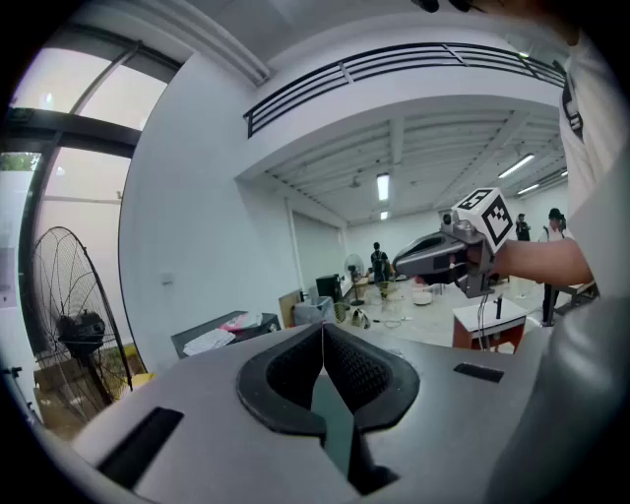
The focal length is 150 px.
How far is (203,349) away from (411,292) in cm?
453.3

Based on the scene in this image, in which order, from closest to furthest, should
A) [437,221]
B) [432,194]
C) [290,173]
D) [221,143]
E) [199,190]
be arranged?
[199,190], [221,143], [290,173], [432,194], [437,221]

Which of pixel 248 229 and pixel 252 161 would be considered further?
pixel 248 229

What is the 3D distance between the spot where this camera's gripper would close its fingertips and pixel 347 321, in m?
2.95

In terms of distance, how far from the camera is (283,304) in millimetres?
2182

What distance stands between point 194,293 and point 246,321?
2.420 ft

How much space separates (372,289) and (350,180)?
3.53 m

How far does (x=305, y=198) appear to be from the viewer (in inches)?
131.00

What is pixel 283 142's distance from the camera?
53.26 inches

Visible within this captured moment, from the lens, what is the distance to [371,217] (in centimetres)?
557.9

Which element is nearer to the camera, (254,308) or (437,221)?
(254,308)

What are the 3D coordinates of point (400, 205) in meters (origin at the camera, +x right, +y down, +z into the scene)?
(2.735, -1.569, 4.534)

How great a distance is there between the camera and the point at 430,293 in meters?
3.00

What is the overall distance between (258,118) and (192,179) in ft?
4.78

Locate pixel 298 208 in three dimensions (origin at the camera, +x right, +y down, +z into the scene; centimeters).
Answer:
(-43.0, -94.0, 311.6)

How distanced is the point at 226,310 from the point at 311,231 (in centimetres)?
279.5

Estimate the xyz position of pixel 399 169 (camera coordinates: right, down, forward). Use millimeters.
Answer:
(1377, -1410, 2187)

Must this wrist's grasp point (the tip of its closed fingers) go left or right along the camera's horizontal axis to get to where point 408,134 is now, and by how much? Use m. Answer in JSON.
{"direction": "right", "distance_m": 1.210}

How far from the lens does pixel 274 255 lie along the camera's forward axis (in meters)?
2.21

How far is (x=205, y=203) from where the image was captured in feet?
4.27

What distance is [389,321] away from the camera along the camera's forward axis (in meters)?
2.64

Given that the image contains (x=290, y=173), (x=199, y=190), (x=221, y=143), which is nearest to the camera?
(x=199, y=190)

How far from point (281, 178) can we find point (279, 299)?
2037 millimetres

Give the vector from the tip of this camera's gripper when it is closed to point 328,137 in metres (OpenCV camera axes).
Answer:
(0.091, -1.245, 1.213)

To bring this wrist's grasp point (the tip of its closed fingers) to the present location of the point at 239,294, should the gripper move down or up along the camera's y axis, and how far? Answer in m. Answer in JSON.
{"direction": "down", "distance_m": 0.435}

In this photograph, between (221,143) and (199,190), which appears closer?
(199,190)

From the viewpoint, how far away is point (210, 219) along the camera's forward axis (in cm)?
134.2
